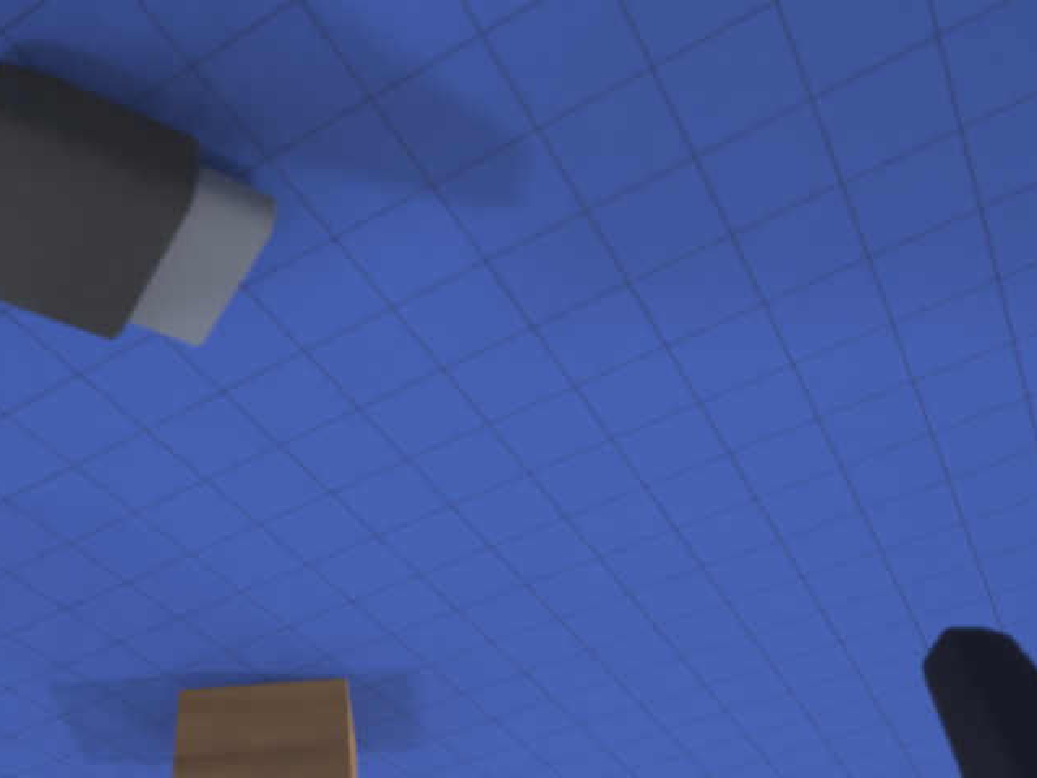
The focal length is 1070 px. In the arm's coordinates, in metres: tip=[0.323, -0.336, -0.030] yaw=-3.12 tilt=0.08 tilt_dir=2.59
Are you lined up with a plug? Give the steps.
Plug: at (93, 213)
Going straight down, the gripper lands at: (379, 287)
Offset right in the picture ≈ -0.033 m
Offset up in the picture ≈ 0.023 m
Picture right, in the arm's axes = (cos(yaw), sin(yaw)) = (cos(-3.12), sin(-3.12)) = (-1.000, -0.022)
Picture up, in the arm's axes = (-sin(yaw), cos(yaw)) = (0.022, -1.000)
Move = offset right * picture right + offset up * picture up = -0.033 * (-1.000, -0.022) + 0.023 * (0.022, -1.000) = (0.034, -0.022) m
Goal = tip + move = (0.323, -0.336) + (0.034, -0.022) = (0.357, -0.358) m
Distance to move = sqrt(0.034^2 + (-0.022)^2) = 0.040 m
Lined up (within 0.02 m)? 0.040 >= 0.02, so no
